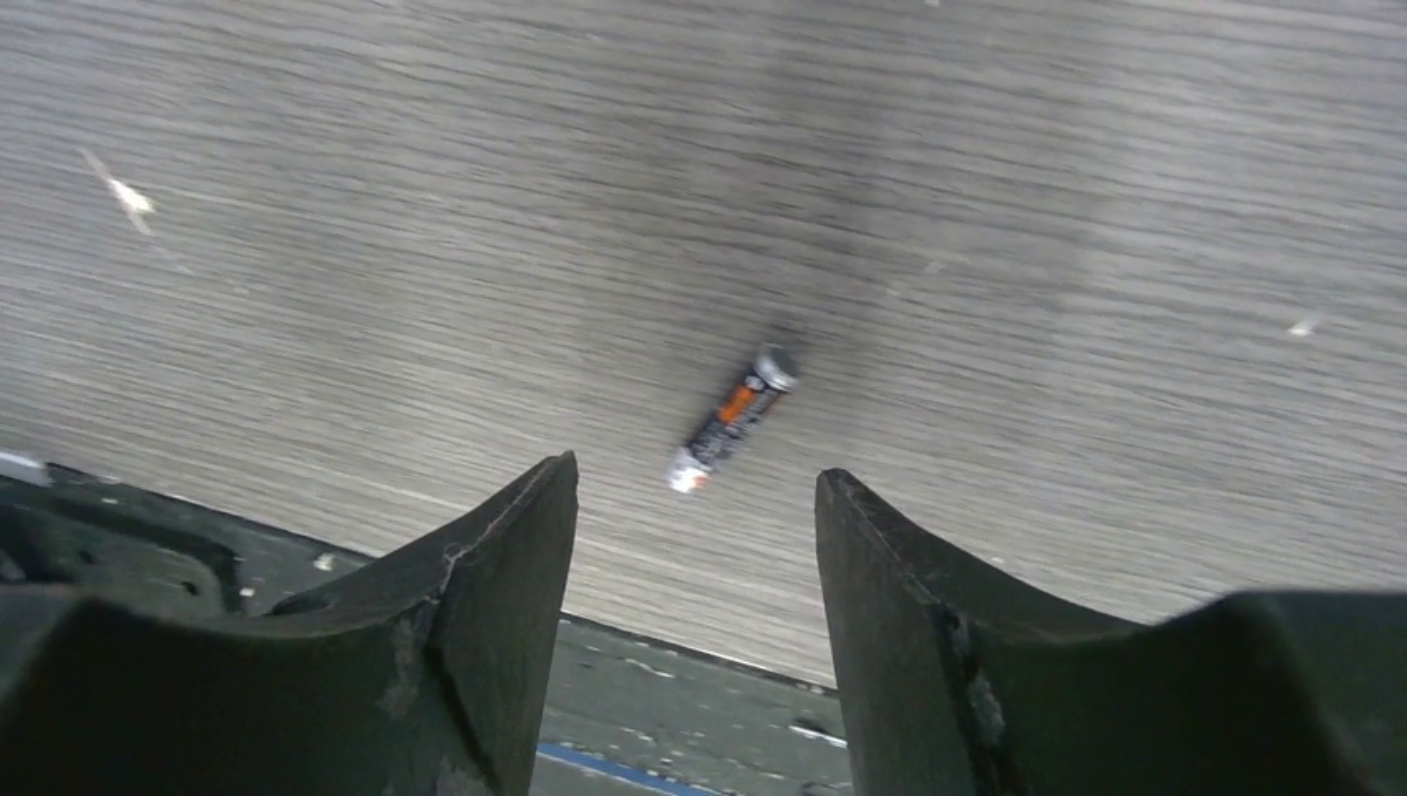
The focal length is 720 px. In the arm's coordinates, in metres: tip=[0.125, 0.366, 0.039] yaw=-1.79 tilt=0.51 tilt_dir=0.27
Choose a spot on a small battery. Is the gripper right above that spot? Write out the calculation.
Small battery: at (769, 377)
Going straight down, the gripper lands at: (720, 430)
Gap right in the image: about 0.011 m
Gap up in the image: about 0.015 m
Image right, in the arm's axes = (cos(yaw), sin(yaw)) = (cos(-1.79), sin(-1.79)) = (-0.217, -0.976)
Image up, in the arm's axes = (-sin(yaw), cos(yaw)) = (0.976, -0.217)
Move = gap right * image right + gap up * image up = 0.011 * (-0.217, -0.976) + 0.015 * (0.976, -0.217) = (0.012, -0.014) m
Target = tip + move = (0.125, 0.366) + (0.012, -0.014) = (0.137, 0.352) m
Distance to move = sqrt(0.012^2 + (-0.014)^2) = 0.018 m
Lined up (within 0.02 m)? 0.018 < 0.02, so yes
